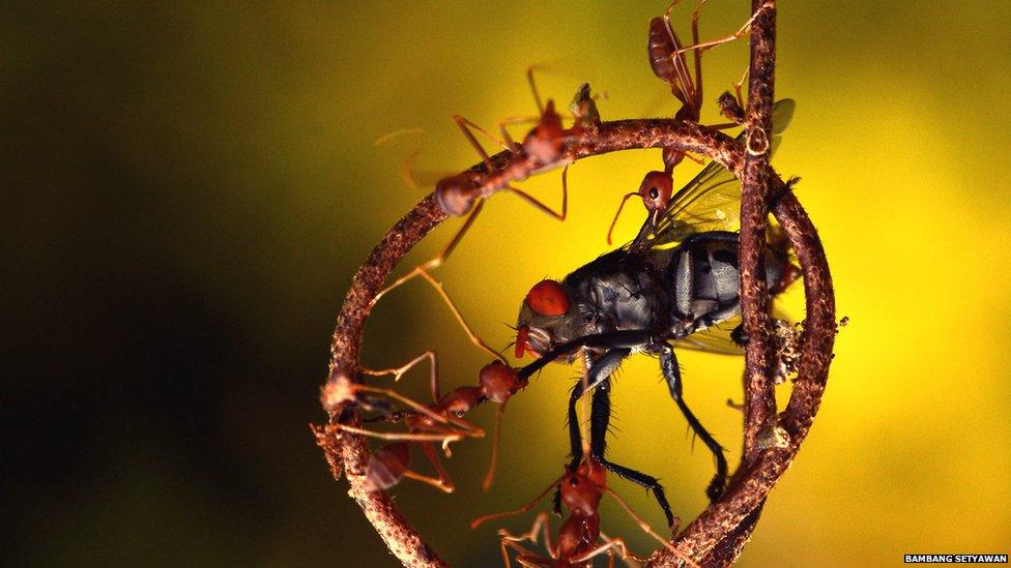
Q: What is the length of the fly at (652, 307) at its widest or tallest, whichever is longer, in inches?
A: 0.7 in.
Q: Please report the distance between the lens and the red ant at (427, 421).
[1] 2.2 in
[2] 4.1 in
A: 1
Q: Depth estimate for the fly at (652, 307), please.
[1] 3.7 in
[2] 2.3 in
A: 2
